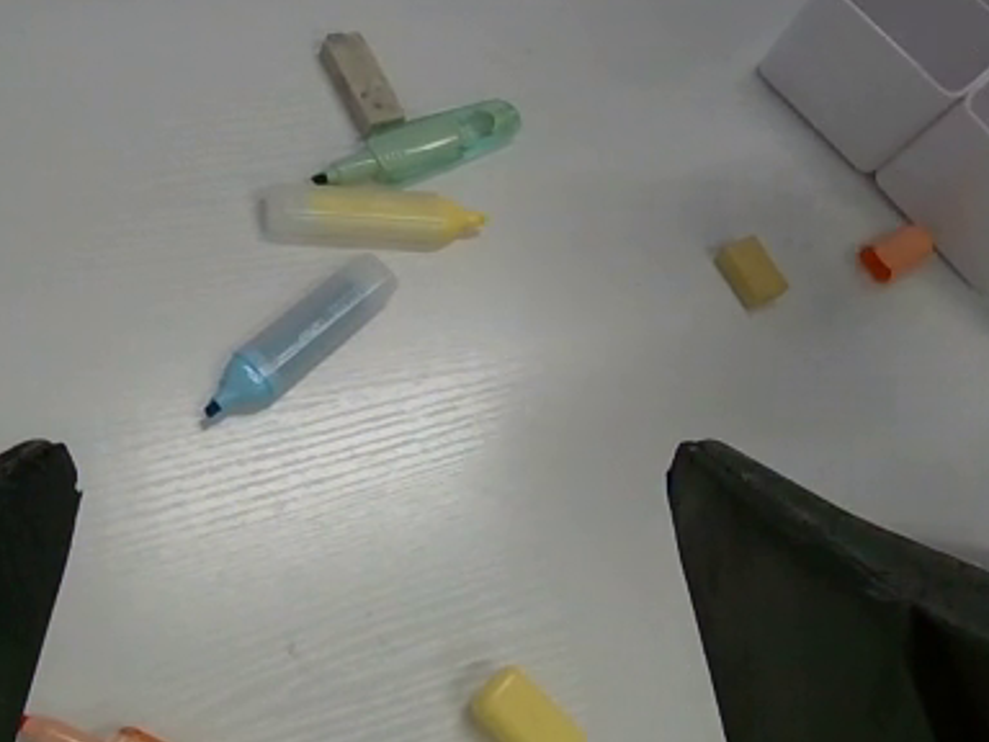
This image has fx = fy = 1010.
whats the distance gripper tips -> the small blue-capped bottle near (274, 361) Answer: Approx. 10.0in.
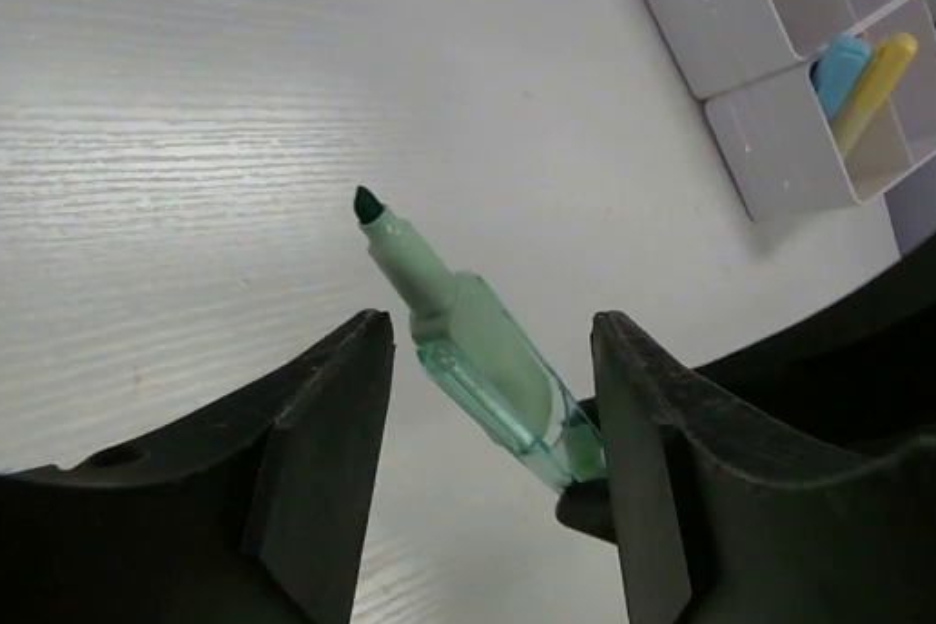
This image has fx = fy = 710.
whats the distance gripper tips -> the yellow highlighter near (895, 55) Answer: Approx. 13.0in.
